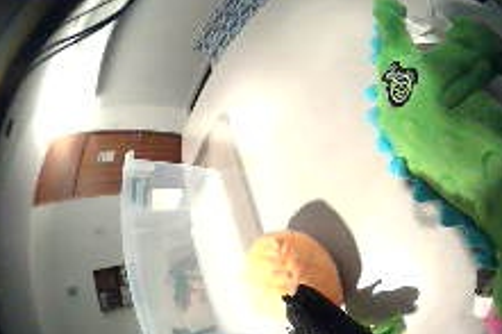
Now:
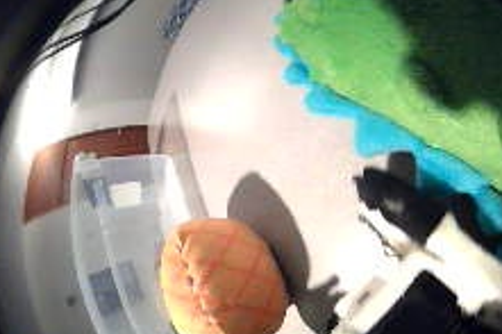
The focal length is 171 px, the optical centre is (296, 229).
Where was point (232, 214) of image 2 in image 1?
[295, 230]
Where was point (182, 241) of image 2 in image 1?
[280, 245]
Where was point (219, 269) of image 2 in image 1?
[309, 268]
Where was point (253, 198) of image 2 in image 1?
[318, 220]
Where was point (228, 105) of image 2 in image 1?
[298, 142]
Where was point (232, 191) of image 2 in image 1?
[297, 212]
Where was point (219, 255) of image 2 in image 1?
[308, 258]
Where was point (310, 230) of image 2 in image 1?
[365, 246]
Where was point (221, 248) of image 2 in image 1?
[309, 253]
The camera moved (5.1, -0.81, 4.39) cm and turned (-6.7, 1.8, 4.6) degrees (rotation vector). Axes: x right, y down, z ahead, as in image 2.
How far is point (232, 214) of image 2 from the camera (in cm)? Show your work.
In image 1: (295, 230)
Lens distortion: small
Without the rotation = (295, 230) rotated by (6.7, -1.8, -4.6) degrees = (289, 210)
Shift in x = 289 - 232 = 57 px
Pixels from centre = 289 - 296 = -7 px
Depth = (focal length * move right - pixels from centre * move ahead) / shift = (171 * 5.1 - (-7) * 4.39) / 57 = (872.1 - (-30.73)) / 57 = 902.83 / 57 = 15.8 cm
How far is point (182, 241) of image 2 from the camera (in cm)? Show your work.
In image 1: (280, 245)
Lens distortion: too large to triangulate
Depth by eye ≈ 9.1 cm
